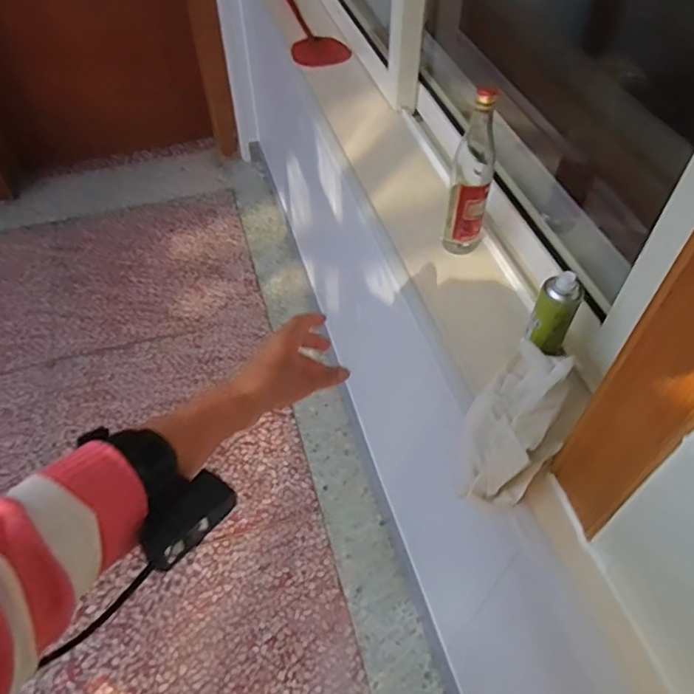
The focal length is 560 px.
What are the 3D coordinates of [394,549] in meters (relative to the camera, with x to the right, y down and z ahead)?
(0.123, 0.523, 1.454)

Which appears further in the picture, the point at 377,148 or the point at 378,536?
the point at 378,536

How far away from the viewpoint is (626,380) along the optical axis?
20.97 inches

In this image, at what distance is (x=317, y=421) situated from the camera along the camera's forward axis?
5.562 ft

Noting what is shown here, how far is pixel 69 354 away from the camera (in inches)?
73.92

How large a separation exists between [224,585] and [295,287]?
1025 millimetres

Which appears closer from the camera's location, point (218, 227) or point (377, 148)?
point (377, 148)

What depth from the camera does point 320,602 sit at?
138.1 cm

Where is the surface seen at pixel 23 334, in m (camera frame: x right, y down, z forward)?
(-1.094, -0.044, 1.904)

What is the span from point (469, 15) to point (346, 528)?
1.311 m

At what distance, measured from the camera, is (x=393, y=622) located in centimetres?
134.7

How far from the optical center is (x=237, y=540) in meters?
1.474

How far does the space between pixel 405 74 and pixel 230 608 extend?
1297mm

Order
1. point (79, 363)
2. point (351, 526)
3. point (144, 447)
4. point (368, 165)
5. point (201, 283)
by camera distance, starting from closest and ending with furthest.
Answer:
1. point (144, 447)
2. point (368, 165)
3. point (351, 526)
4. point (79, 363)
5. point (201, 283)

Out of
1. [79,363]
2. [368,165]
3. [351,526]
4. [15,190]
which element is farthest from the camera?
[15,190]

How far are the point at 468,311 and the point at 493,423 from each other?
24.5 cm

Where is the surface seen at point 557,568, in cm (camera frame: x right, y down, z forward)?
(43.2, 45.5, 116.0)

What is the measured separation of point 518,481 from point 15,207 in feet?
8.214

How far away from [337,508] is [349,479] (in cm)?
8.9

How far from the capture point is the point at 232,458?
1620 mm

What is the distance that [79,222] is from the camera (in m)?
2.281

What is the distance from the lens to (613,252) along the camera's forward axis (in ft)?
3.290
